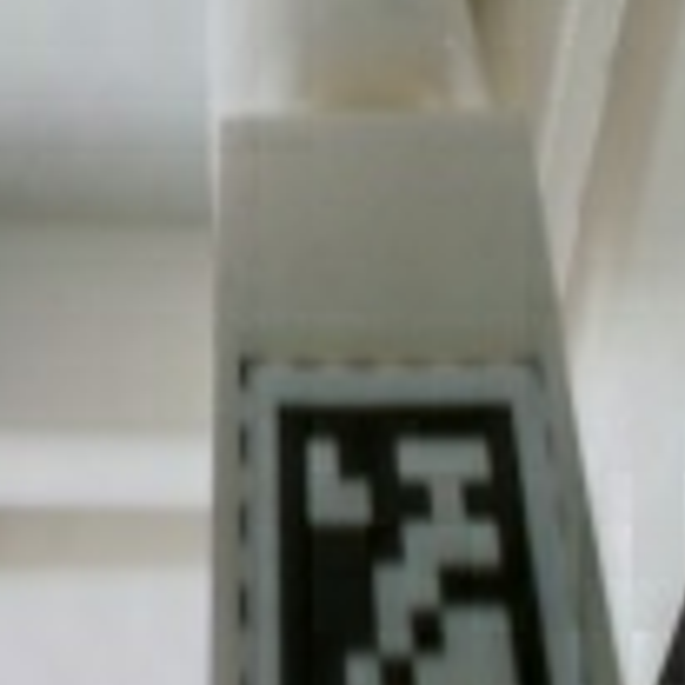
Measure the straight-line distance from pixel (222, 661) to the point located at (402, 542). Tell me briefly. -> Just about 1.6 cm.
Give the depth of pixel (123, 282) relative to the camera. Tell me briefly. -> About 14.7 cm.
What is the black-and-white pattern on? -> The black-and-white pattern is on a grey, flat-faced upright piece.
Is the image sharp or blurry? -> Blurry and low resolution
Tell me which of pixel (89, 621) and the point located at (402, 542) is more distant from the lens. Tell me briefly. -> The farther one is pixel (89, 621).
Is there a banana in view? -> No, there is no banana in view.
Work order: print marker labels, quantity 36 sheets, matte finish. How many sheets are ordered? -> 36 sheets
